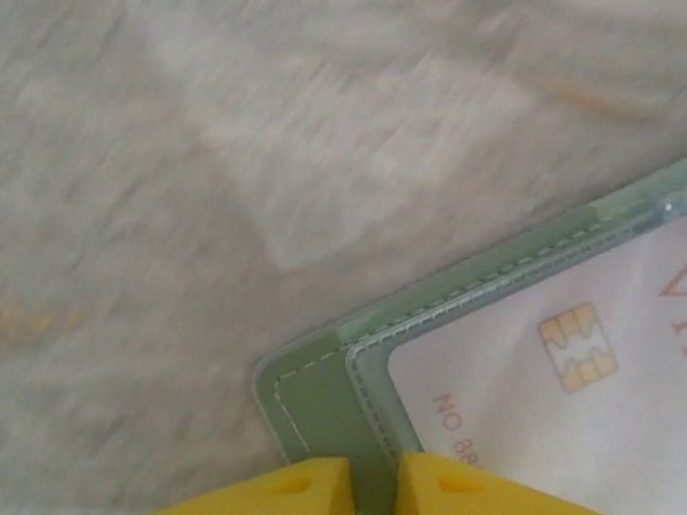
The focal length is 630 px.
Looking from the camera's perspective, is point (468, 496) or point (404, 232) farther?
point (404, 232)

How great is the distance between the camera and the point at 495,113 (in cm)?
9.6

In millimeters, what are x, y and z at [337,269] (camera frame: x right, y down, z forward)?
(-1, 2, 94)

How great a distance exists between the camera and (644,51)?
99 millimetres

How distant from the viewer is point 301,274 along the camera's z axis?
0.094 meters

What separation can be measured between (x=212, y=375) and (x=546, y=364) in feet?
0.164

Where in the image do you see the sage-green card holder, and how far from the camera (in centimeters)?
(325, 401), 9.2 centimeters

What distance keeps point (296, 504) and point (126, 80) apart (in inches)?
2.45

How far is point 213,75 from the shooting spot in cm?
9.1

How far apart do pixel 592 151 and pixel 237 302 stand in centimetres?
6.1

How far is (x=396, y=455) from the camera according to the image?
9.3 cm

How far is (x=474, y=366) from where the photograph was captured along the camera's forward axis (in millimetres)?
93

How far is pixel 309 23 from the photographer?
9.2cm

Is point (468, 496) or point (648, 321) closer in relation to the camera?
point (468, 496)

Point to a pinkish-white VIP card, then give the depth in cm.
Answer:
[643,379], 9.4 cm

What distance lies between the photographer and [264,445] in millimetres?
94

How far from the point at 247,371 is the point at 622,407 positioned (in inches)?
2.26

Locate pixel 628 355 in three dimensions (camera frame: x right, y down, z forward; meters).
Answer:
(0.044, 0.015, 0.094)
